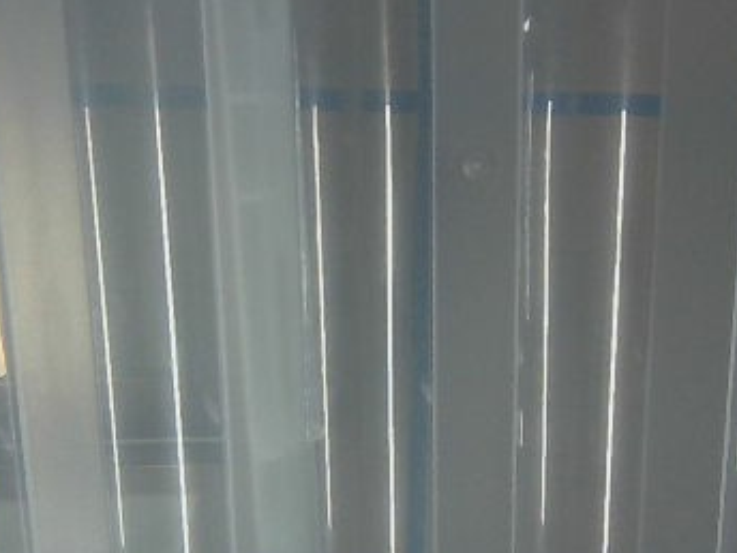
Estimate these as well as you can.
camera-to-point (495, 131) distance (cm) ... 31
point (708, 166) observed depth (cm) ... 31
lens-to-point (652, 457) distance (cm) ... 32
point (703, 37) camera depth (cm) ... 30
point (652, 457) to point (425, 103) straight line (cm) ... 14
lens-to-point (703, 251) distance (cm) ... 31
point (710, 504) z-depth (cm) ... 32
